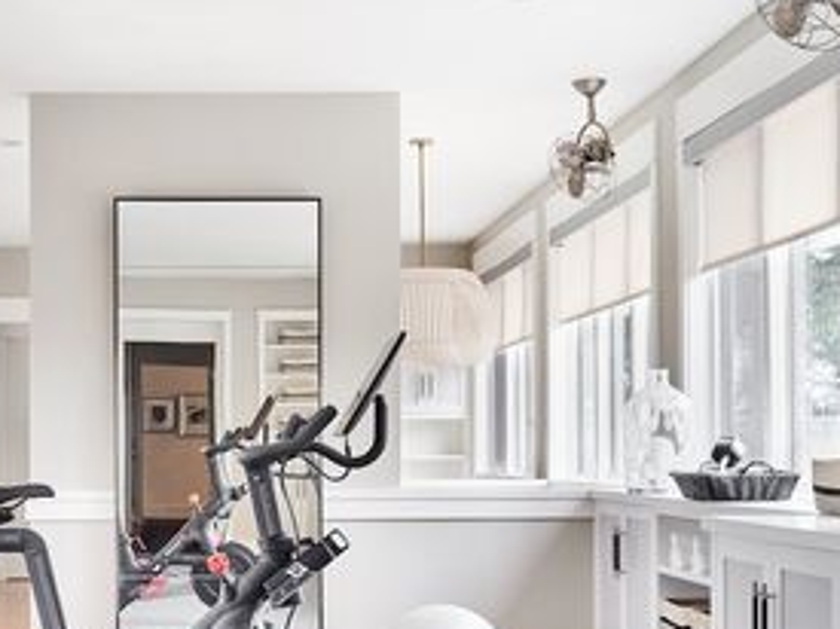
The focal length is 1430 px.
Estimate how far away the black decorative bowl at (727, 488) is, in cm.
435.0
